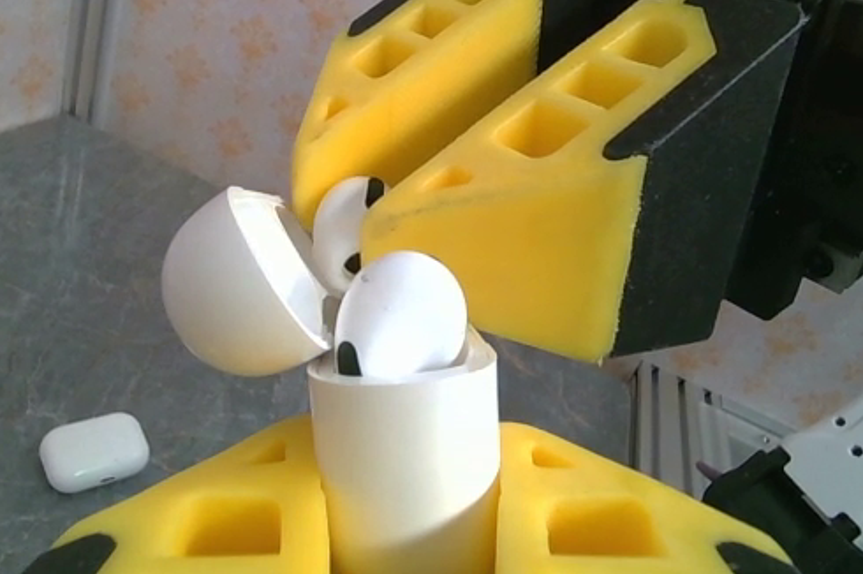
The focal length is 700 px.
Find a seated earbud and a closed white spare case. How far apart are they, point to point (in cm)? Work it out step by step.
Seated earbud: pixel (404, 312), depth ≈ 7.3 cm
Closed white spare case: pixel (92, 451), depth ≈ 41.5 cm
Difference in the image plane ≈ 23.2 cm
Depth difference = 41.5 − 7.3 = 34.2 cm
Distance = √(difference in the image plane² + depth difference²) = √(23.2² + 34.2²) = 41.3 cm
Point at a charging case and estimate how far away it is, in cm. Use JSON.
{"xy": [404, 444], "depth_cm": 6.7}
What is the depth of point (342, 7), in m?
0.72
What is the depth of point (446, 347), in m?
0.07
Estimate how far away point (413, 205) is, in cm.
9.5
